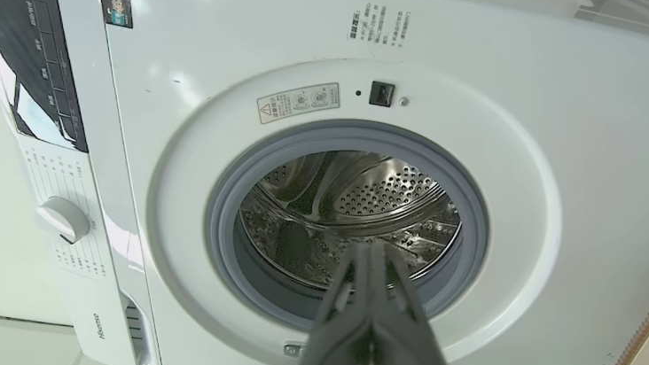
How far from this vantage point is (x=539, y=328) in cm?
57.6

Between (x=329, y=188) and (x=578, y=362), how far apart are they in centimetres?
57.4

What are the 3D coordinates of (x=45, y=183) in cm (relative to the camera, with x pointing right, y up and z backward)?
(-31.4, -0.3, -52.0)

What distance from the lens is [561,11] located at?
0.379m

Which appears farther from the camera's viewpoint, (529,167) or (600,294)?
(600,294)

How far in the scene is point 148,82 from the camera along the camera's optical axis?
42.8cm

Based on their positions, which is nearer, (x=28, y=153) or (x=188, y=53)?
(x=188, y=53)

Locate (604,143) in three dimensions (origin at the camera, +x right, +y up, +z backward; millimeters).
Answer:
(281, 40, -423)

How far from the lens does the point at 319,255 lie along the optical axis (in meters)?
0.934

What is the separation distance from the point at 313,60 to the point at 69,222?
33.7 centimetres

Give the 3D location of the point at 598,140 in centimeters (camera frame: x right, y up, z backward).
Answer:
(27.2, 4.3, -42.1)

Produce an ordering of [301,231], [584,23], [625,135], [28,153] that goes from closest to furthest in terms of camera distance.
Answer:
[584,23]
[625,135]
[28,153]
[301,231]

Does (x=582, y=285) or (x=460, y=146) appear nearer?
(x=460, y=146)

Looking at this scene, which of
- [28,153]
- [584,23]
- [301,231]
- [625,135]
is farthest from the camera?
[301,231]

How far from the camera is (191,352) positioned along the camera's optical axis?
0.637m

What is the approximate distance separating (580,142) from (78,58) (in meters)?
0.482

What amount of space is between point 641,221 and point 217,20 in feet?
1.617

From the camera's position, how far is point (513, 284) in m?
0.552

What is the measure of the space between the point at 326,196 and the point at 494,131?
0.559 m

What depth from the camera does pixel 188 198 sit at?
1.691ft

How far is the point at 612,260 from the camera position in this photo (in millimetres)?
503

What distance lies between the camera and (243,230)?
59.4cm

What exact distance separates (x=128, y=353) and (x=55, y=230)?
23.7 centimetres
